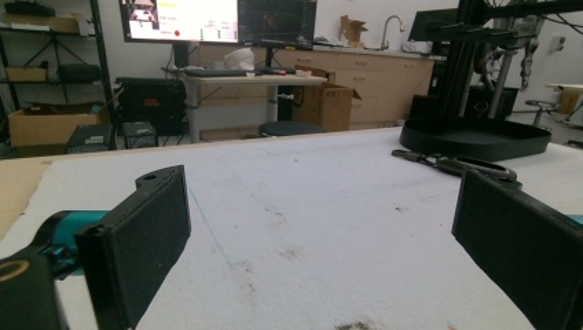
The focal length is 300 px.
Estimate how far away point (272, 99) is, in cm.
218.2
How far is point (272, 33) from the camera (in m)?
1.947
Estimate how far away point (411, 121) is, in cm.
56.0
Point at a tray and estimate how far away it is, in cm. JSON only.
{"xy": [519, 142], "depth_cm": 44.8}
